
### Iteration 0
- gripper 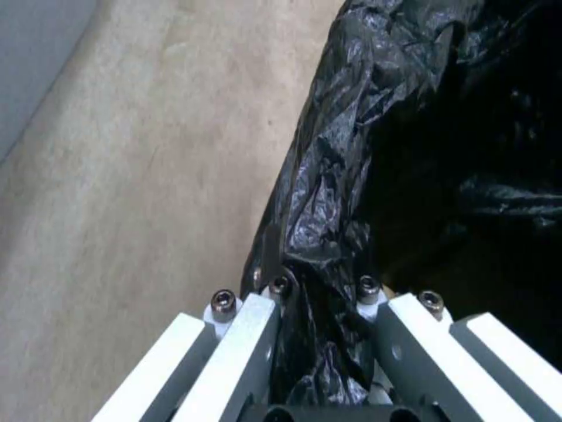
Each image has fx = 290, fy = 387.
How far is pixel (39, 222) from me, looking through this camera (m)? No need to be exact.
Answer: 0.39 m
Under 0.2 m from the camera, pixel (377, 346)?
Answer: yes
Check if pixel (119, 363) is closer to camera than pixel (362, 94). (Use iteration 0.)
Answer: no
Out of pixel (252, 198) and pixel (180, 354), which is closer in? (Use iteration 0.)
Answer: pixel (180, 354)

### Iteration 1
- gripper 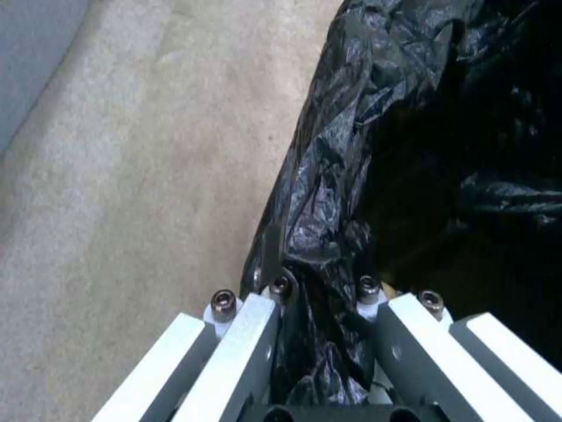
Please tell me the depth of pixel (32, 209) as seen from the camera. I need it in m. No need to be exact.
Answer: 0.39 m
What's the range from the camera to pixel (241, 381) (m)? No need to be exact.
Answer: 0.07 m
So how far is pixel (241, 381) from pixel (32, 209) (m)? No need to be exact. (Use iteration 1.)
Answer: 0.46 m
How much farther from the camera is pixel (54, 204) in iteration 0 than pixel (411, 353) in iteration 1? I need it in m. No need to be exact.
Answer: 0.33 m
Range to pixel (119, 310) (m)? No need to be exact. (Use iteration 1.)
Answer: 0.37 m
